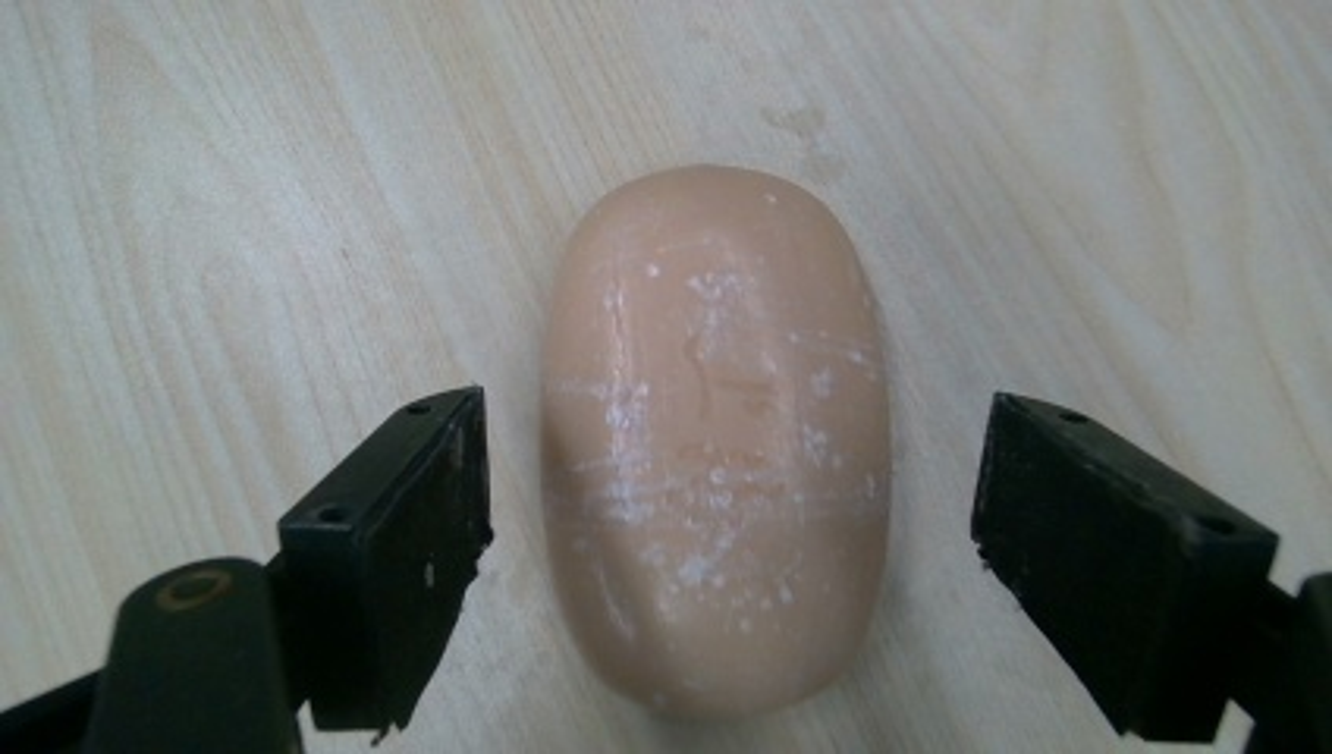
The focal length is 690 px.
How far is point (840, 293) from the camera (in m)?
0.111
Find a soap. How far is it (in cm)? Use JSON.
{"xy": [714, 369], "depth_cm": 10.5}
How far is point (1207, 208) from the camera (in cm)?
13.8
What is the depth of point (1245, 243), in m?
0.137
